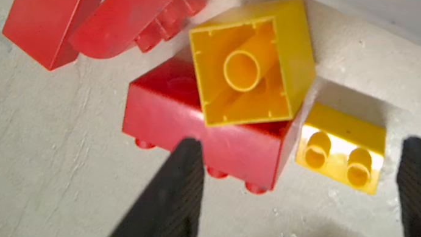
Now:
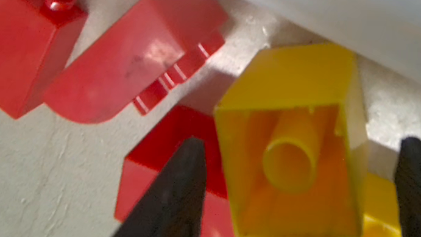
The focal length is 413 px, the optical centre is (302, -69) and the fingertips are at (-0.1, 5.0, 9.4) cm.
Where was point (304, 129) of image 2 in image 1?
[252, 45]
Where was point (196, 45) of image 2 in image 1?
out of view
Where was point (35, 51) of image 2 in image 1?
[65, 15]
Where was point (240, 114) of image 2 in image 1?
[206, 33]
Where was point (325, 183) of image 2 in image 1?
[266, 81]
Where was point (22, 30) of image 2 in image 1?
out of view
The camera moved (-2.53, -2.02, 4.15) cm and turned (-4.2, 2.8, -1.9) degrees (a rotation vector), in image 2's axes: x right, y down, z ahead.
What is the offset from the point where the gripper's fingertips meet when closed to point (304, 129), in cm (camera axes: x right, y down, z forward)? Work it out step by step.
In image 1: (252, 45)
Lens distortion: small
With the camera's turn undone = (252, 45) rotated by (4.2, -2.8, 1.9) degrees = (229, 12)
Disparity in y = 12 - 129 = -117 px
Pixels from centre = 12 - (-69) = 81 px
Depth = (focal length · move down - pixels from centre · move ahead) / disparity = (413 · (-2.02) - 81 · 4.15) / (-117) = (-834.26 - 336.15) / (-117) = -1170.41 / (-117) = 10.0 cm
Right of the camera ≈ 0.0 cm
Down from the camera ≈ 4.5 cm
Offset = (right, down, depth) - fingertips = (0.0, 4.5, 10.0) - (-0.1, 5.0, 9.4) = (0.1, -0.5, 0.6) cm
Between the fingers? maybe
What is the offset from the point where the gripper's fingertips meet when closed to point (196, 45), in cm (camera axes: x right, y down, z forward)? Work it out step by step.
In image 1: out of view, so can't triangulate
Depth by eye ≈ 12.0 cm
Right of the camera ≈ -3.1 cm
Down from the camera ≈ 3.1 cm
Offset = (right, down, depth) - fingertips = (-3.1, 3.1, 12.0) - (-0.1, 5.0, 9.4) = (-3.0, -1.9, 2.6) cm
Between the fingers? no
